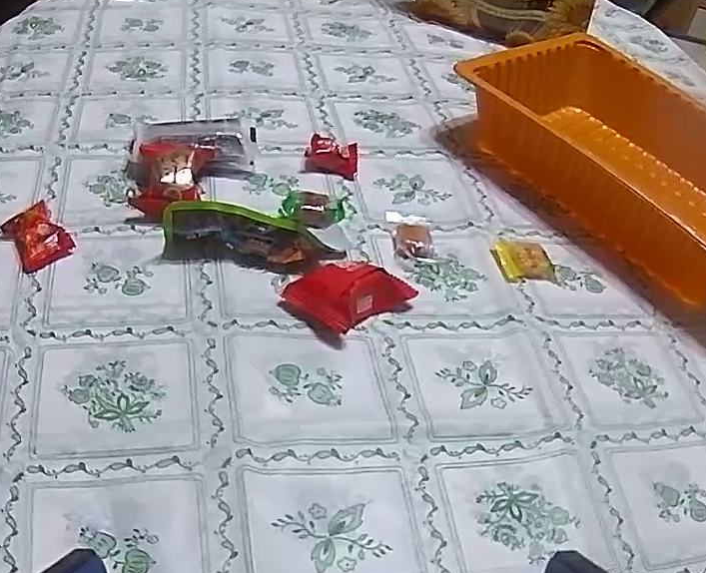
Which one is less deep in the scene, the spot at pixel <598, 196> or the spot at pixel <273, 236>? I'd say the spot at pixel <273, 236>.
How far away does the spot at pixel <649, 523> sit from the point where this was shot in centimeters? I'd say 36.5cm.
For this image, determine the depth of the spot at pixel <697, 532>. In centimeters, please. 36.6cm or so.
What's the distance from my viewpoint to the spot at pixel <129, 277> in centimeters? It's 43.2cm away.
closer to camera: the spot at pixel <544, 4> or the spot at pixel <35, 188>? The spot at pixel <35, 188> is nearer.
